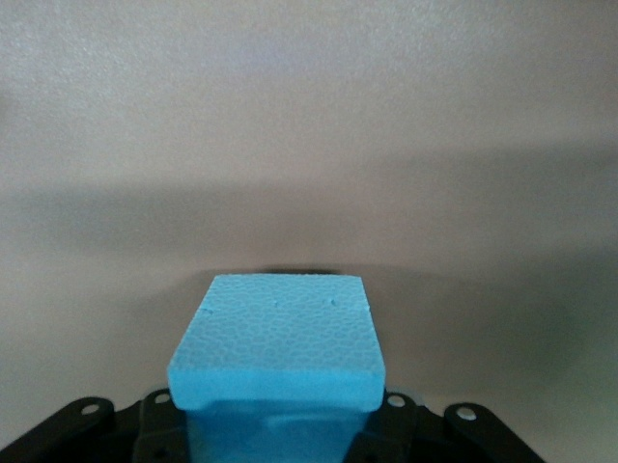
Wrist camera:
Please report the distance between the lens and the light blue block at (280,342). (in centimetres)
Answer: 10.9
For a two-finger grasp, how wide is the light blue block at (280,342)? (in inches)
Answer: 2.3
